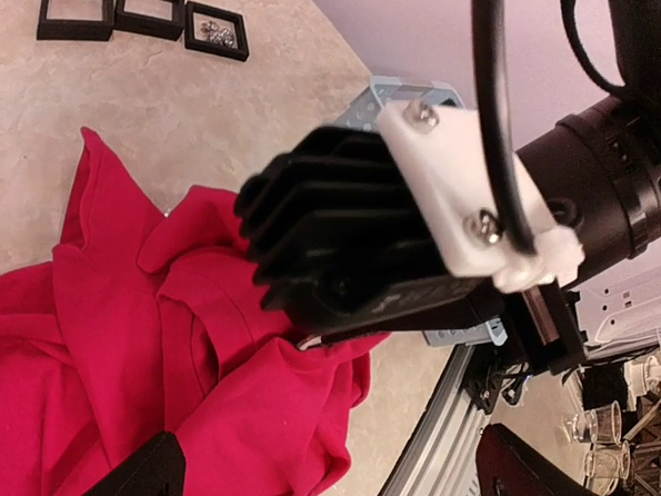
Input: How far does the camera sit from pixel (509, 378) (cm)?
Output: 47.1 cm
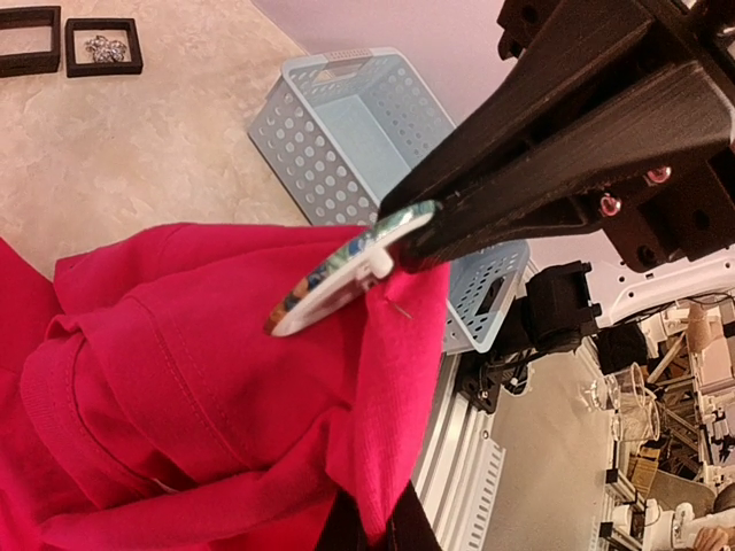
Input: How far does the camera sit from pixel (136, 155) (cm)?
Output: 26.6 cm
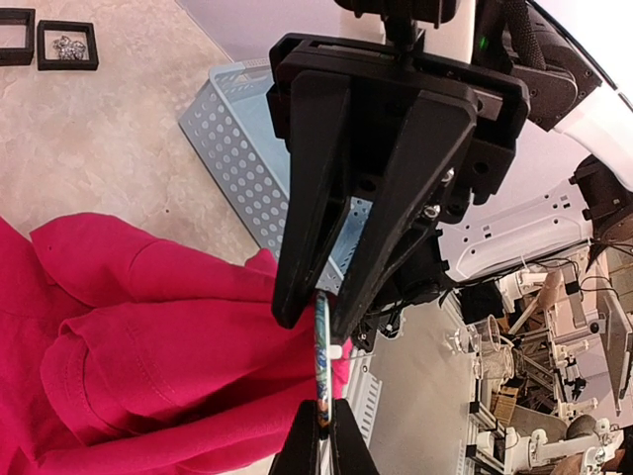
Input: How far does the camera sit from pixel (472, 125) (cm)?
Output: 9.2 cm
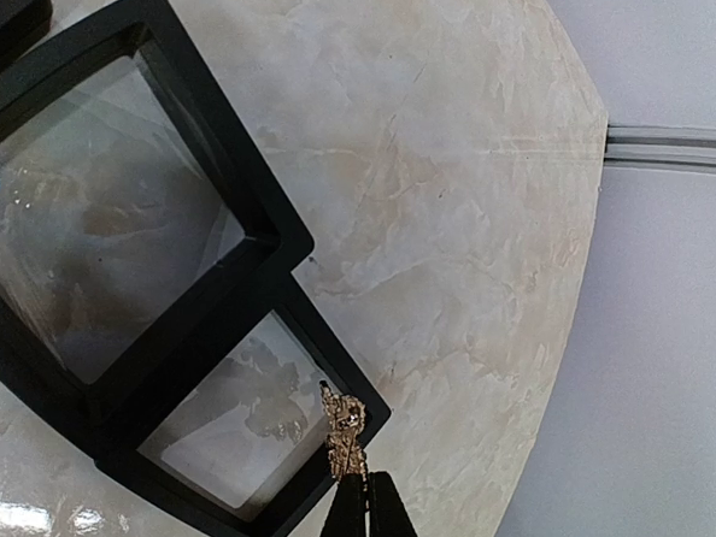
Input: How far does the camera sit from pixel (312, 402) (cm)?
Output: 12.3 cm
